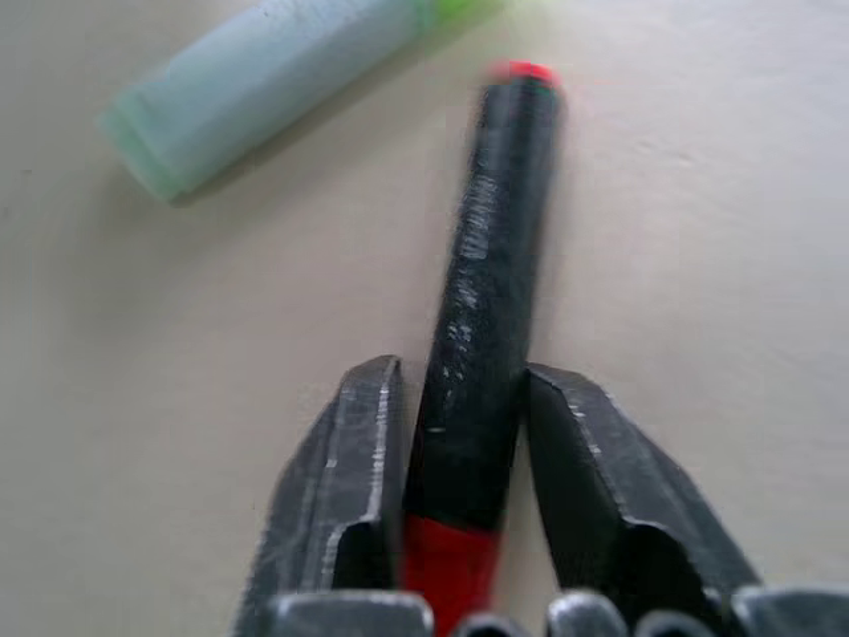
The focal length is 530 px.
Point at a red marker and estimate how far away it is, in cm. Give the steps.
Position in the image: (483, 291)
Edge pixels: (434, 341), (526, 356)
Size in pixels = sqrt((526 - 434)^2 + (356 - 341)^2) = 93 px
Real size ≈ 1.7 cm
Distance from the camera = focal length * real size / size in pixels = 530 * 1.7 / 93 = 9.7 cm
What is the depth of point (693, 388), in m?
0.098
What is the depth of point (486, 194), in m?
0.099
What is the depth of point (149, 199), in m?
0.115
